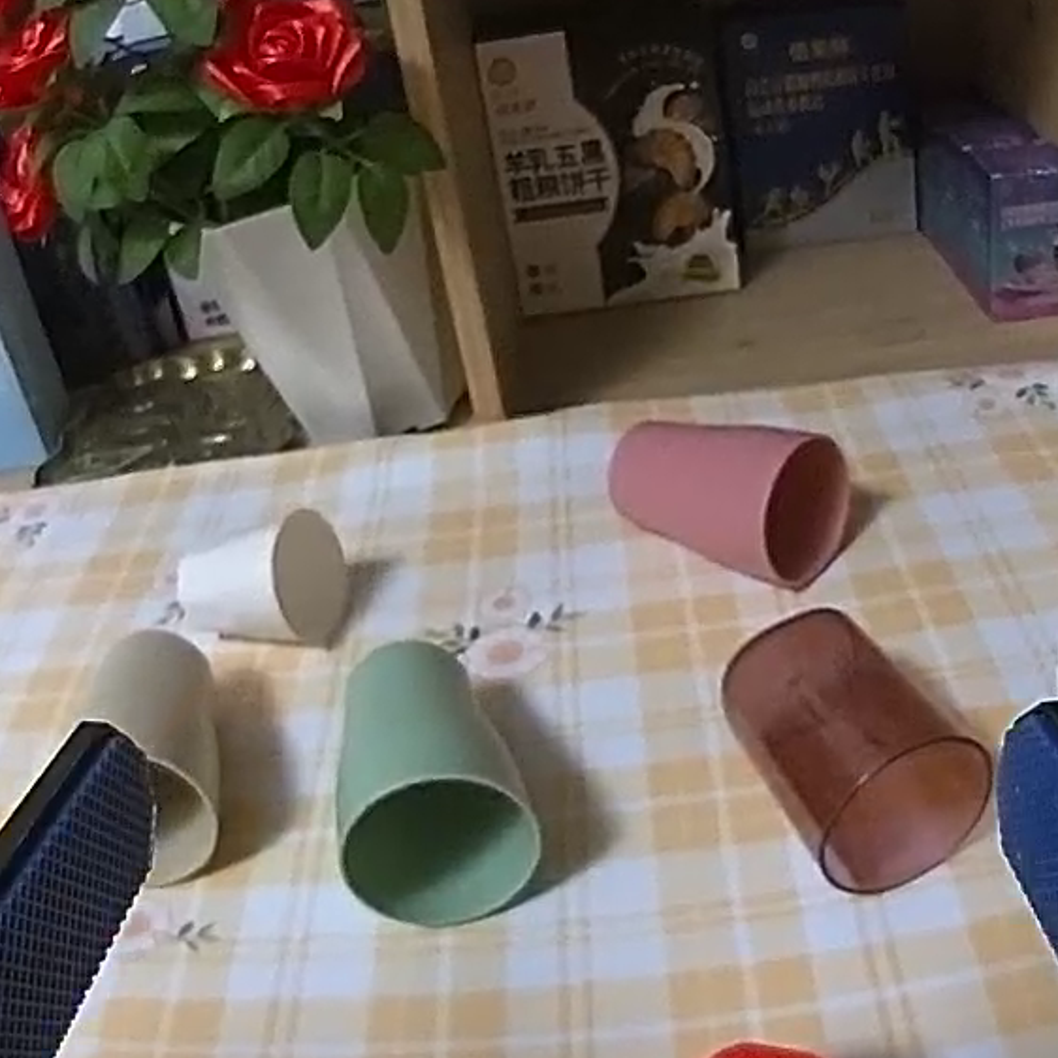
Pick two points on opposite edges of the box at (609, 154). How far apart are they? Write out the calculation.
Actual span ~ 22.7 cm
Opposite edges: (588, 7), (631, 302)
Apparent span = sqrt((631 - 588)**2 + (302 - 7)**2) = 298 px
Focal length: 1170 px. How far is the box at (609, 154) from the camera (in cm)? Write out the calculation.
Depth = focal length * actual span / apparent span = 1170 * 22.7 / 298 = 89.1 cm
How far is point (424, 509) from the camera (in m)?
0.651
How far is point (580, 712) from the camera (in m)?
0.492
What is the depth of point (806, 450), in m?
0.538
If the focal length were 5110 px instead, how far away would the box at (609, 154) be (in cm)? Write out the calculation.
Depth = focal length * actual span / apparent span = 5110 * 22.7 / 298 = 389.3 cm
